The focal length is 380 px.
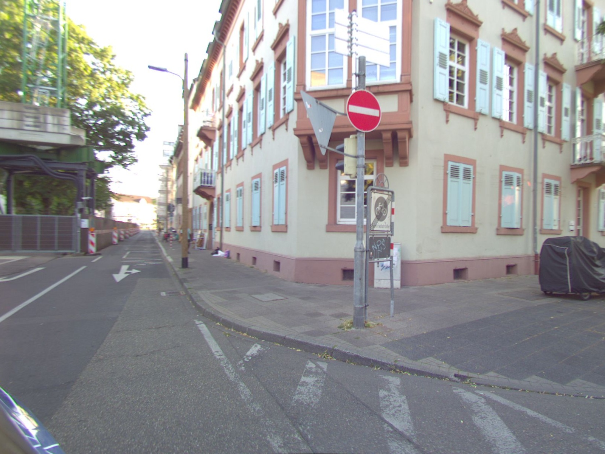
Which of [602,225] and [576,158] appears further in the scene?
[602,225]

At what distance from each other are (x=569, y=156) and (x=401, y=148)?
8.54 metres

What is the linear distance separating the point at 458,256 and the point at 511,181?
3.09 metres

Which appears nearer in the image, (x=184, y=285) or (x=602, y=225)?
(x=184, y=285)

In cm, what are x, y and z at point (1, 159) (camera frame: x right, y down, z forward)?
(-1769, -386, 2306)

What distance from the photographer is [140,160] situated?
164 feet

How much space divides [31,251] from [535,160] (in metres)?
22.7

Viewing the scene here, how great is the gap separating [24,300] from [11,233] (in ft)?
46.9

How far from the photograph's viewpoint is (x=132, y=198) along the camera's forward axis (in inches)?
1874

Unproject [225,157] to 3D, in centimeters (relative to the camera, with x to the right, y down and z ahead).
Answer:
(-382, -339, 1906)

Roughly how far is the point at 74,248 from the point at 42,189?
24.2 m

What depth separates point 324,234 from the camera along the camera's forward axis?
31.0 feet

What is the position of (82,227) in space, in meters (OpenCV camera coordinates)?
(-11.54, 0.00, 20.37)

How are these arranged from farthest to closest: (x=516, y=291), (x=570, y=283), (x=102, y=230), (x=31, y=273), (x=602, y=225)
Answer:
1. (x=102, y=230)
2. (x=602, y=225)
3. (x=31, y=273)
4. (x=516, y=291)
5. (x=570, y=283)

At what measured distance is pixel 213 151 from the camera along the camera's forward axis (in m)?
22.7

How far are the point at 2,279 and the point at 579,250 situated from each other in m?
14.8

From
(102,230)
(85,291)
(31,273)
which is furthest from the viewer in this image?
(102,230)

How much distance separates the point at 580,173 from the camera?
1281cm

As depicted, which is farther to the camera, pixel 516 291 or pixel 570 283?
pixel 516 291

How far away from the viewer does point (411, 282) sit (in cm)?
878

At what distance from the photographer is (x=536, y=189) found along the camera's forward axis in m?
11.5

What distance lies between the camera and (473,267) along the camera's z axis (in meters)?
9.86

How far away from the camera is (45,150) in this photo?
1077 inches
